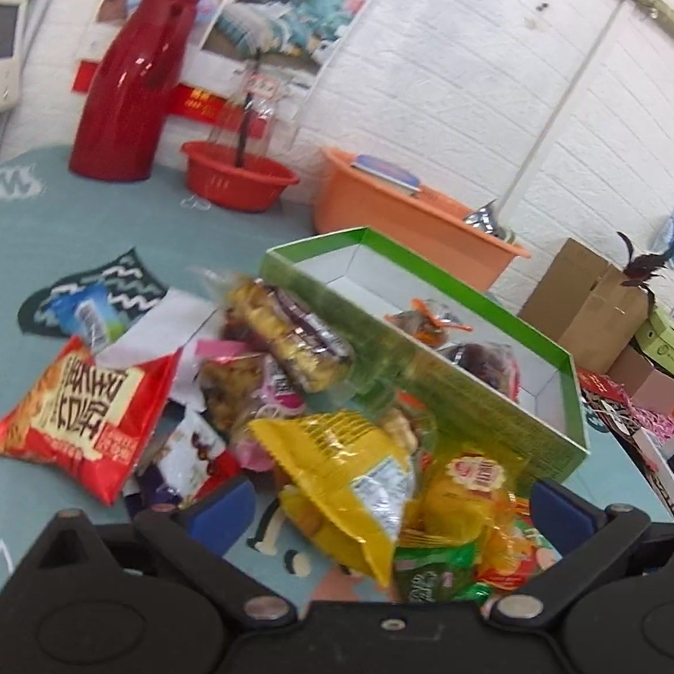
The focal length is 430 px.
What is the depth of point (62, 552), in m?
0.066
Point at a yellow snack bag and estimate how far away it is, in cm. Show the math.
Pixel: (345, 465)
Opposite edges: (272, 419), (398, 531)
Size in the image = √((398 - 272)² + (531 - 419)²) = 169 px
Physical size ≈ 7.6 cm
Depth = focal length · physical size / size in the image = 430 · 7.6 / 169 = 19.3 cm
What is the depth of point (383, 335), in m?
0.287
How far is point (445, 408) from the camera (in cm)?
29.7
